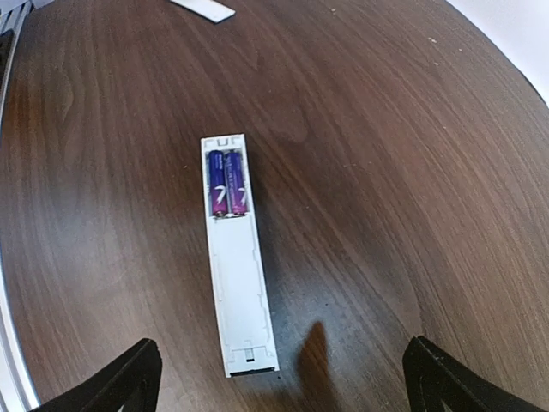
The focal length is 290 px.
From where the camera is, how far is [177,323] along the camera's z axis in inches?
6.45

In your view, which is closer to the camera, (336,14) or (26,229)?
(26,229)

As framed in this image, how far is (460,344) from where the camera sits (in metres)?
0.172

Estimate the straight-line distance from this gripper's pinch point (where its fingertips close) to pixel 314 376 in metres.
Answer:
0.088

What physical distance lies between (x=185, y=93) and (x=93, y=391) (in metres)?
0.229

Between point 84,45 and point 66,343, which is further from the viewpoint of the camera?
point 84,45

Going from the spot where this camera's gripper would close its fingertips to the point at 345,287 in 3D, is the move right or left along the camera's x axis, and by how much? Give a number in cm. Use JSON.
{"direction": "right", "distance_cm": 4.2}

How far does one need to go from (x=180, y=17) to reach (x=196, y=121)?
6.48 inches

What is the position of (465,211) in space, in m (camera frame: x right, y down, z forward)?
(0.160, 0.006, 0.215)

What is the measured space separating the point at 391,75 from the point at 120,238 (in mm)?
289

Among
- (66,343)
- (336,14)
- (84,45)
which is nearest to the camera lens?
(66,343)

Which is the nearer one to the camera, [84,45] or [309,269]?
[309,269]

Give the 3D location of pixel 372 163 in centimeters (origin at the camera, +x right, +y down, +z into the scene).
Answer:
(7.4, -3.2, 22.2)

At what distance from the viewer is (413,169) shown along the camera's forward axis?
22.4 cm

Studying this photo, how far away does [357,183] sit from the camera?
0.699ft

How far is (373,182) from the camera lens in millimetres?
215

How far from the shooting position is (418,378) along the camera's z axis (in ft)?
0.262

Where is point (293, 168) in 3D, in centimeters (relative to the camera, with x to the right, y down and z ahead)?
(1.1, -2.6, 21.2)

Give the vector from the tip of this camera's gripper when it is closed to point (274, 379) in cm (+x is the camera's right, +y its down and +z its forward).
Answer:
(-0.5, 5.3, 6.5)

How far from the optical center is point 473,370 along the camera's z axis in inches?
6.49

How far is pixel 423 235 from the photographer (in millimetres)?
203

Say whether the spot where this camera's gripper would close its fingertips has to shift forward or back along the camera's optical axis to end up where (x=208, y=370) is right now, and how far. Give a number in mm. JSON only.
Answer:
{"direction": "forward", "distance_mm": 63}

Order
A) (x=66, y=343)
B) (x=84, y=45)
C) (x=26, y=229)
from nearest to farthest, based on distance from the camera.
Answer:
(x=66, y=343), (x=26, y=229), (x=84, y=45)

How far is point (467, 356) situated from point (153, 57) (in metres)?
0.384

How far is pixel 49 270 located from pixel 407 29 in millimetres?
463

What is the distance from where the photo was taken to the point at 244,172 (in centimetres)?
18.3

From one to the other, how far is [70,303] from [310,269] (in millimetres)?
169
